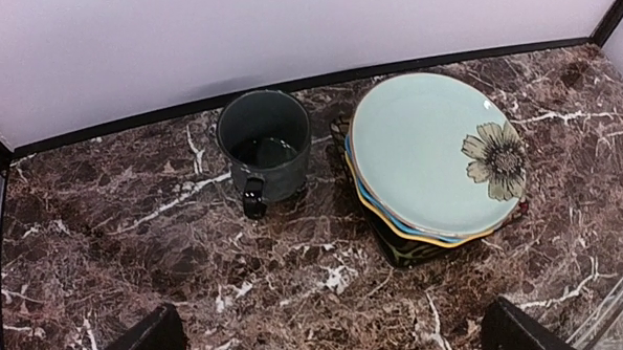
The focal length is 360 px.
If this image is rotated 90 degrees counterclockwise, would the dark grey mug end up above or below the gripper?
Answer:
below
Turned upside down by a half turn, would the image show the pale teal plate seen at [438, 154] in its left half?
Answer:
yes
